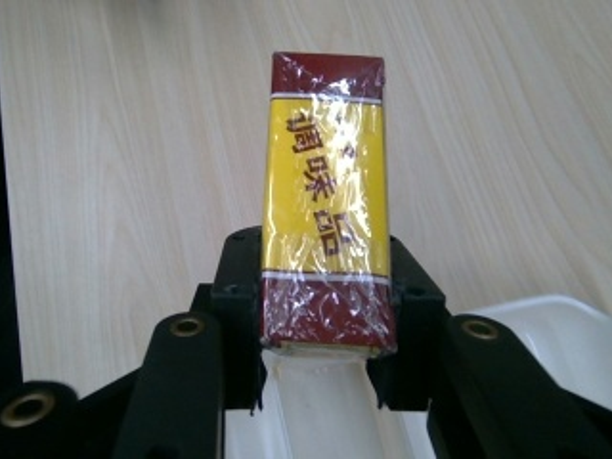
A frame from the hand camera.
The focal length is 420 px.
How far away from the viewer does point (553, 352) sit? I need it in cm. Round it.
Approximately 26cm.
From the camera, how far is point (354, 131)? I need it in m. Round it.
Approximately 0.08m.
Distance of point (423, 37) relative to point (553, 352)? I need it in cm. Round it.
Approximately 23cm.
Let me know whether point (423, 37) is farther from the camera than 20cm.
Yes.
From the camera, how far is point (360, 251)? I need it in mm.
Approximately 76mm.
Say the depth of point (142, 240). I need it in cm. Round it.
Approximately 26cm.
